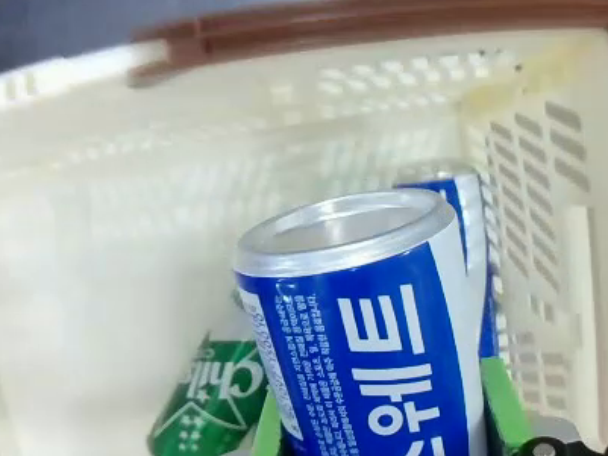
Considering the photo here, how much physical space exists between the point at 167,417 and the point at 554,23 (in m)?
0.287

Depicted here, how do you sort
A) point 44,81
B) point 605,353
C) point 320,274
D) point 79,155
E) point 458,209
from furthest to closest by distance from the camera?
point 79,155 → point 458,209 → point 605,353 → point 44,81 → point 320,274

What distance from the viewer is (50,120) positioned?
0.186 meters

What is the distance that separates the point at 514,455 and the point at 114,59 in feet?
0.471

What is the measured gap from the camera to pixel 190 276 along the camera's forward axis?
34.6cm

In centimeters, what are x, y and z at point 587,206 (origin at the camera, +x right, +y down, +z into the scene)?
(10.4, -0.8, 18.4)

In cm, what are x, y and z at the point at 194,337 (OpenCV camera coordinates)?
(-7.2, 7.0, 34.9)

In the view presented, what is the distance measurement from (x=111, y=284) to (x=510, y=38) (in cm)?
28.8

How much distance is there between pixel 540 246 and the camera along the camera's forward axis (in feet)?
0.783

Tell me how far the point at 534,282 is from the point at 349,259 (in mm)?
177

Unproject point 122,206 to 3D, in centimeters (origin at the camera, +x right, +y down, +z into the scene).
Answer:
(-11.8, -1.4, 34.4)

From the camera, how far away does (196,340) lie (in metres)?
0.348

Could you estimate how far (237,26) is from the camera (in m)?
0.138

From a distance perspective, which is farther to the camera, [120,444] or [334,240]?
[120,444]

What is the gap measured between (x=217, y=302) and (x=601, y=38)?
271 mm

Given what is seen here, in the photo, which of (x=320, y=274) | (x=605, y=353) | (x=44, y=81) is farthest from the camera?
(x=605, y=353)

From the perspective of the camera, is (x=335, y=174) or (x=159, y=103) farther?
(x=335, y=174)

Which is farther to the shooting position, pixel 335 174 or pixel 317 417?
pixel 335 174

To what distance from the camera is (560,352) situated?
0.227 m

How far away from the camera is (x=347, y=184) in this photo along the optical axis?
0.339 metres

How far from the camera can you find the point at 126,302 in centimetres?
34.8

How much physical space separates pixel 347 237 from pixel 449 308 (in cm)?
2.7

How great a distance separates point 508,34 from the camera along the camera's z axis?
0.144m
